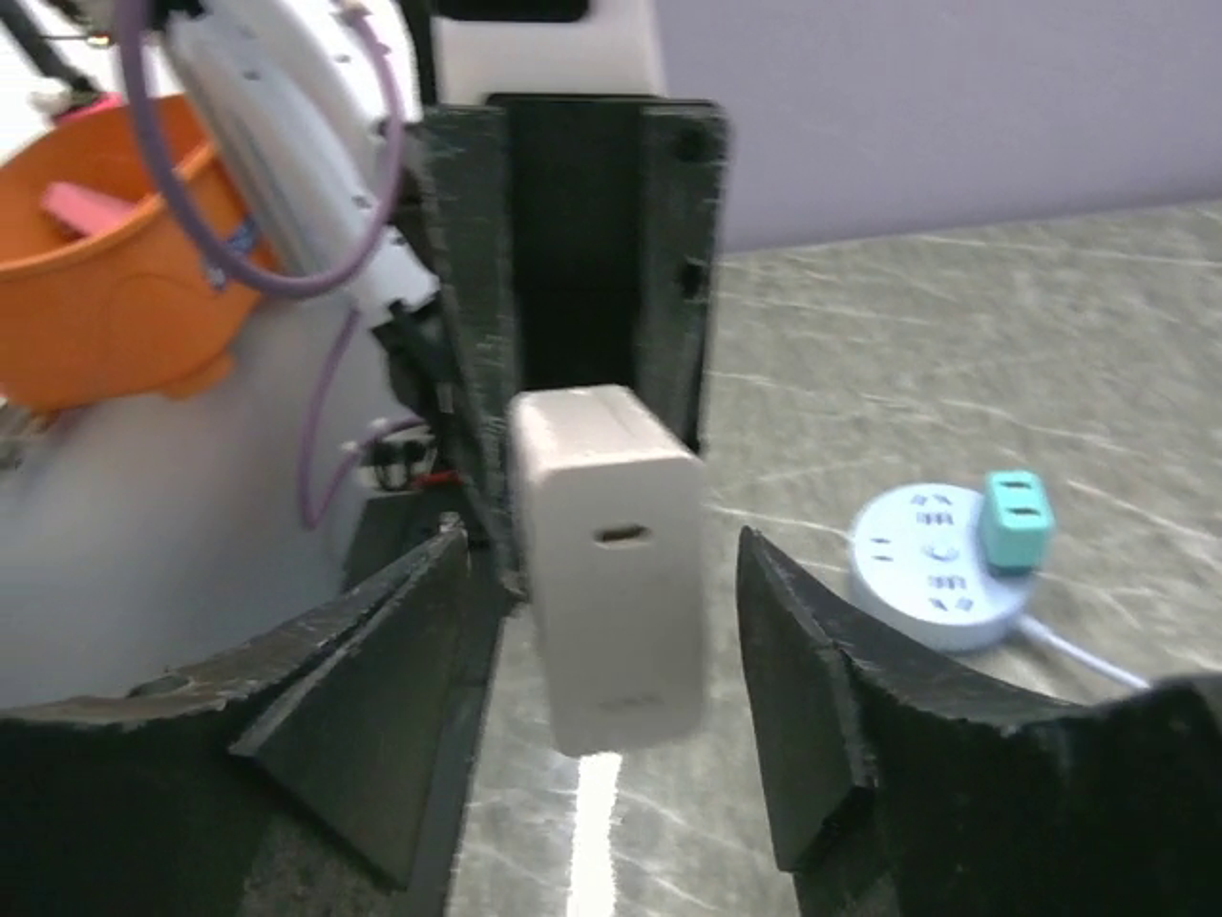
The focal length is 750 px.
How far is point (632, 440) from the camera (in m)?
0.13
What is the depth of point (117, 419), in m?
0.71
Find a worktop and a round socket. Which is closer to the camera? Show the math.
Worktop: pixel (1070, 344), depth ≈ 56.8 cm
Round socket: pixel (942, 560), depth ≈ 42.5 cm
Depths: 42.5 < 56.8
Closer to the camera: round socket
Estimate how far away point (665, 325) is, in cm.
18.9
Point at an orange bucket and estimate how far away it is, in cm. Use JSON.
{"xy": [115, 270], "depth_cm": 62.8}
